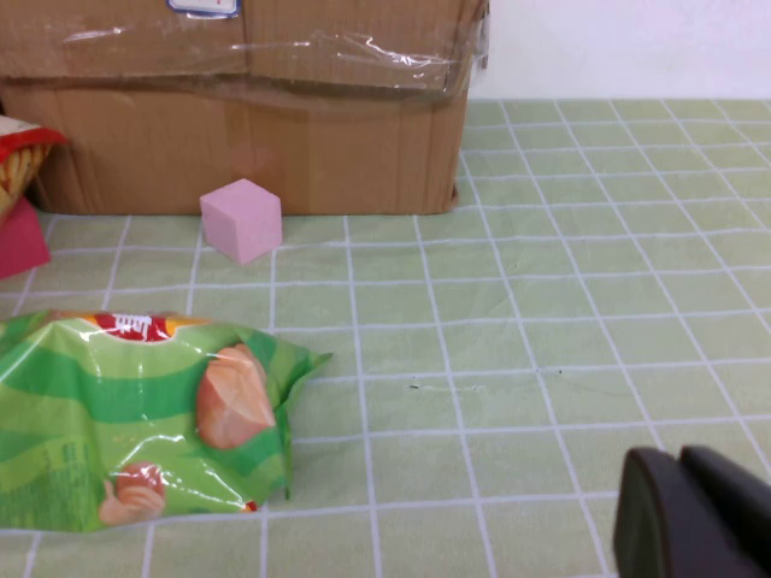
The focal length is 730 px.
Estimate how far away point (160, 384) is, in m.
0.300
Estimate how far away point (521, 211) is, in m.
0.526
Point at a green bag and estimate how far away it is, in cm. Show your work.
Location: (121, 416)
Endpoints: (162, 514), (166, 314)
Apparent size = √((166 − 162)² + (514 − 314)²) = 200 px
Real size ≈ 8.9 cm
Depth = focal length × real size ÷ apparent size = 730 × 8.9 ÷ 200 = 32.5 cm
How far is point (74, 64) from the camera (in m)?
0.419
